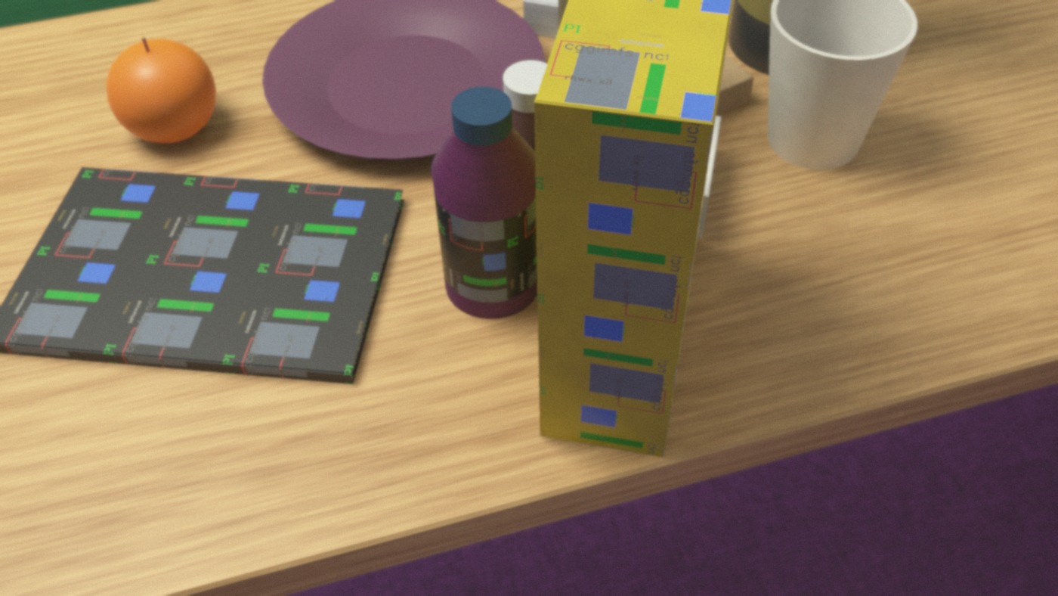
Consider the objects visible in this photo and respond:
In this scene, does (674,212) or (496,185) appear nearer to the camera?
(674,212)

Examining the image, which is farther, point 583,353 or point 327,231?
point 327,231

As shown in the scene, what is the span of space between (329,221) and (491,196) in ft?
0.49

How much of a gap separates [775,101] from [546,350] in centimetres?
26.6

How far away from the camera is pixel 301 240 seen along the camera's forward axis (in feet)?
2.06

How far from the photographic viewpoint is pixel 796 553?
152.2 centimetres

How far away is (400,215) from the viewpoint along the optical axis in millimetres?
651

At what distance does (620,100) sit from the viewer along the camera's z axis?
0.38 meters

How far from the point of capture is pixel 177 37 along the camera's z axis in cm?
77.9

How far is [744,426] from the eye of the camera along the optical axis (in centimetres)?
54.6

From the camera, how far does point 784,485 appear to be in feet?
5.23

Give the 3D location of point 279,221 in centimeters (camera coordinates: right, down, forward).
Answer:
(-15.2, -4.6, 63.7)

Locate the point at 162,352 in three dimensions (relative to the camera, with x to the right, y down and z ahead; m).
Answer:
(-0.201, 0.030, 0.572)

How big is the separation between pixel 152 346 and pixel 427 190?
19.4cm

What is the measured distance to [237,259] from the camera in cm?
61.7

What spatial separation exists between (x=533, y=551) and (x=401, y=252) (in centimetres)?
98.7

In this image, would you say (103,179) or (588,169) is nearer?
(588,169)
